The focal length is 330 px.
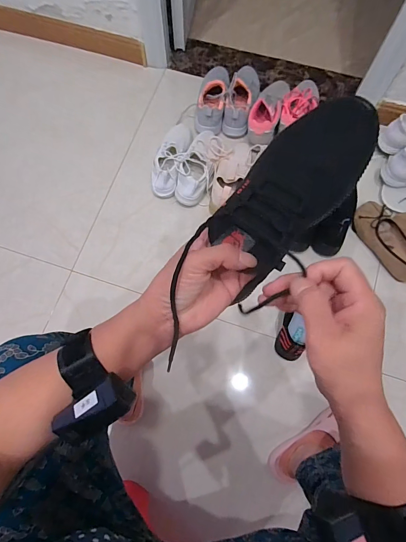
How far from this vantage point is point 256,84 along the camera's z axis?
106.6cm

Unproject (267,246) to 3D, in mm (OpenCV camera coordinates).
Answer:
(58, -21, 299)

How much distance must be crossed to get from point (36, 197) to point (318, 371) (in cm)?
99.1

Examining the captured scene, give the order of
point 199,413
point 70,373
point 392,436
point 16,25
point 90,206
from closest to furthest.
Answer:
point 392,436 → point 70,373 → point 199,413 → point 90,206 → point 16,25

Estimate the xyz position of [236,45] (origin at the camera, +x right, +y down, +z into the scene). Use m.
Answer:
(0.111, -0.754, 1.168)

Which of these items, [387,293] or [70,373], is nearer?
[70,373]

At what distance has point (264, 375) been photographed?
0.790 m

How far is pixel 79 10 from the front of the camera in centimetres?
106.9

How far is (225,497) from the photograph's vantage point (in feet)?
2.335

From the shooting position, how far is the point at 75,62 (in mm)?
1143

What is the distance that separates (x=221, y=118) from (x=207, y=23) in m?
0.459

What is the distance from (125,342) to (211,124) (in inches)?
34.32

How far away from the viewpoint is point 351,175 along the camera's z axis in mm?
310

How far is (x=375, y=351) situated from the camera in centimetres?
23.8

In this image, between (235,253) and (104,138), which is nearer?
(235,253)

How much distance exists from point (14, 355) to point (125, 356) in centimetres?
15.1

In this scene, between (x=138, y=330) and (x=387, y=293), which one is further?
(x=387, y=293)

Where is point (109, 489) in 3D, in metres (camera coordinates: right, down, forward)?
(-0.121, 0.283, 0.396)

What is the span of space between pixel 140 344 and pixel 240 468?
2.007 ft

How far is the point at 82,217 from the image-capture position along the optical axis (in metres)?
0.950

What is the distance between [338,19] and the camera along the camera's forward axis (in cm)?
126.4

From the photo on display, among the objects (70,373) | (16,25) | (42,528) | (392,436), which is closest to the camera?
(392,436)

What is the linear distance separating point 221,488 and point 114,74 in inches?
49.75
